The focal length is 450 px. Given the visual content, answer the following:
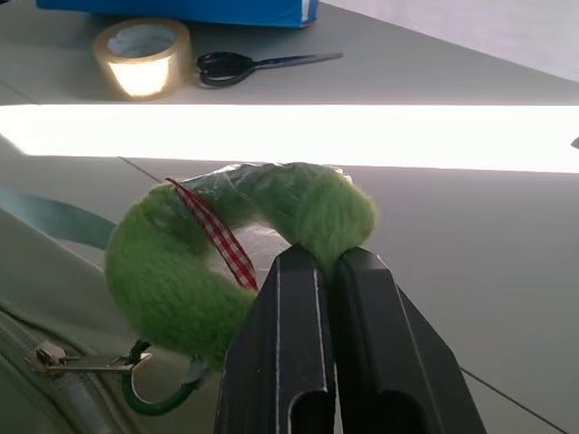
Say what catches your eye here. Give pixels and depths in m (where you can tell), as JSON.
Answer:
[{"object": "green ring clip", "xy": [155, 391]}, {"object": "red-and-white checked ribbon", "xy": [215, 235], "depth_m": 0.112}]

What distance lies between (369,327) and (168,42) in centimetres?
54.7

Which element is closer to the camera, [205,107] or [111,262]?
[111,262]

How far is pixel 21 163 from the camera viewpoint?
0.437 m

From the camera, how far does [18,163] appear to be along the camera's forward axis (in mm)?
437

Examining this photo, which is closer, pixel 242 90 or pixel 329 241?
pixel 329 241

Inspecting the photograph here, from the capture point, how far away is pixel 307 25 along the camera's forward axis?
566mm

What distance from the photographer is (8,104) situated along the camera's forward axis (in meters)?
0.505

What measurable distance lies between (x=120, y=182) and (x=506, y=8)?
0.716 meters

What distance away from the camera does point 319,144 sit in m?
0.458

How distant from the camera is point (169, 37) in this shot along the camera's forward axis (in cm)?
53.5

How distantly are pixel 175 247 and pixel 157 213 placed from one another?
0.011 meters

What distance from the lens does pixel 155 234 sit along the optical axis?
11.0 cm

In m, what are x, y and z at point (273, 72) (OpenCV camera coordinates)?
(-0.020, -0.176, 0.545)

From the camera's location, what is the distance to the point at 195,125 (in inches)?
18.78

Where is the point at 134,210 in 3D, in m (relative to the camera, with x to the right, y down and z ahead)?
(-0.040, -0.002, 0.114)

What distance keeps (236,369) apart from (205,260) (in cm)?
5.3
